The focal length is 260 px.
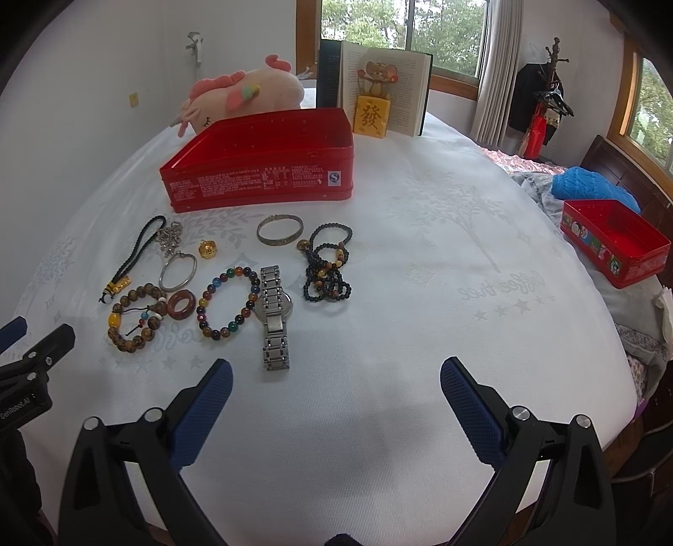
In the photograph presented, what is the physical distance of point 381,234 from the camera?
258 mm

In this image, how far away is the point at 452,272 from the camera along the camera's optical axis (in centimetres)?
22.6

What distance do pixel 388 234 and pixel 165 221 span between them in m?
0.281

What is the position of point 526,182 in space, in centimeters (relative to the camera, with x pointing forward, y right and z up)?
(66.1, 66.0, 35.9)

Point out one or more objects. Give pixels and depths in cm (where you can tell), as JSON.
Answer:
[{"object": "smaller red tin", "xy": [613, 243]}, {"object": "open book", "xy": [410, 105], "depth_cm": 44.1}, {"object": "steel watch", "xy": [276, 317], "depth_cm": 18.9}, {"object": "black cord charm", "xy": [130, 261]}, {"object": "silver bangle", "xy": [178, 271]}, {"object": "brown bead bracelet", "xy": [134, 317]}]

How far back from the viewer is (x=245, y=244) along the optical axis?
25.1 cm

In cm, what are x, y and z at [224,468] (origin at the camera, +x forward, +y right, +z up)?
(12.2, -7.0, -11.5)

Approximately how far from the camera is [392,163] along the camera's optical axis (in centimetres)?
37.6

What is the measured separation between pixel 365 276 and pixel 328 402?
11.2 centimetres

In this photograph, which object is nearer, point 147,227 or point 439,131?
point 147,227

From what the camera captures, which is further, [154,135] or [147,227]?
[154,135]

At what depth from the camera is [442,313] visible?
19.8 centimetres

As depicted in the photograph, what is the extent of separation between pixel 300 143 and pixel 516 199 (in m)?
0.401

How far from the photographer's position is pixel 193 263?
23.5 centimetres

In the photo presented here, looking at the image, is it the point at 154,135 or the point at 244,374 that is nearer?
the point at 244,374

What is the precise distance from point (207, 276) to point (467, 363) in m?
0.236

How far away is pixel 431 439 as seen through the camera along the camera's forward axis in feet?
0.446

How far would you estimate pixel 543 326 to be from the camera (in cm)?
18.5
